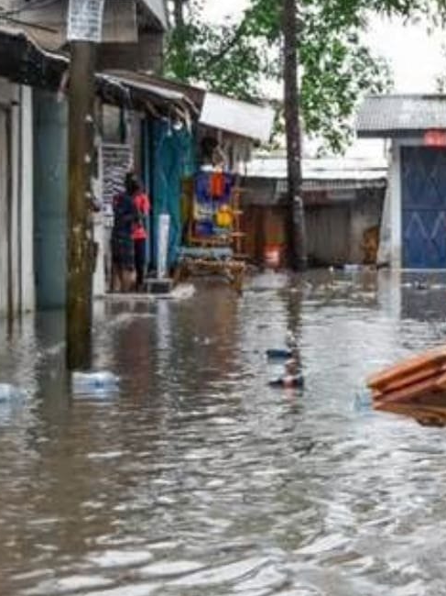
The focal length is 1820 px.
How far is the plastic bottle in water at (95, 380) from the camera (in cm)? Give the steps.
Edges: (71, 380), (118, 380)
Actual size ≈ 34.6 cm
Size in pixels = 118 - 71 = 47 px
Distance = focal length · actual size / size in pixels = 1820 · 34.6 / 47 = 1339.8 cm
